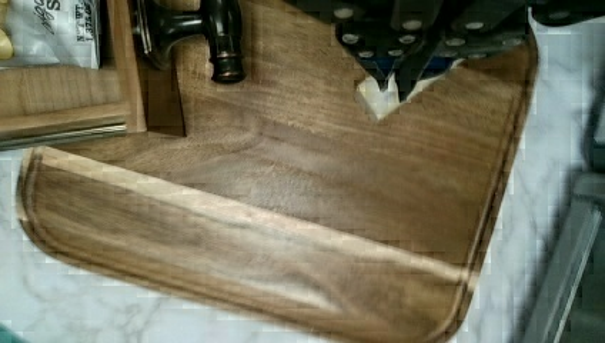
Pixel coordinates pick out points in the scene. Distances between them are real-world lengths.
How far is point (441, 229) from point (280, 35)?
0.21 meters

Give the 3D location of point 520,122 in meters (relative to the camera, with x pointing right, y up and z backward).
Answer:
(0.181, 0.038, -0.378)

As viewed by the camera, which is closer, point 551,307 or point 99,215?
point 551,307

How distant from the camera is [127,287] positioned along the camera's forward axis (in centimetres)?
38.3

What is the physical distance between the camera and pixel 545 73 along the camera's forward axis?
14.96 inches

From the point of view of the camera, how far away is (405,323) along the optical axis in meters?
0.37

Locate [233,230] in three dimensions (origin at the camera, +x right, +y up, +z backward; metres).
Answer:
(-0.064, -0.053, -0.368)

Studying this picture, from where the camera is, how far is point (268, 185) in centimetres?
36.9

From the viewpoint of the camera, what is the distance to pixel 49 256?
0.37 m

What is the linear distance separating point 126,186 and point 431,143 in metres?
0.26

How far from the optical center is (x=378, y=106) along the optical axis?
13.66 inches

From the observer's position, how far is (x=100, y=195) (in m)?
0.37

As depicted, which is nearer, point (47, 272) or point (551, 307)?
point (551, 307)

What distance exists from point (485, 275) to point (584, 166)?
127 mm

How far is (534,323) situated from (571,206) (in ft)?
0.32

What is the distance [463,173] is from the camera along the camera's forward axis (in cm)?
37.3

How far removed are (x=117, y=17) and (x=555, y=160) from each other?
358 millimetres

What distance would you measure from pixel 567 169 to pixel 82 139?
380 millimetres

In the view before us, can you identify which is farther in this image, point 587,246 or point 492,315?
point 492,315

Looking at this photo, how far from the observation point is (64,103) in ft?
1.15

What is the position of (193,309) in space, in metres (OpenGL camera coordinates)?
(-0.101, -0.124, -0.384)
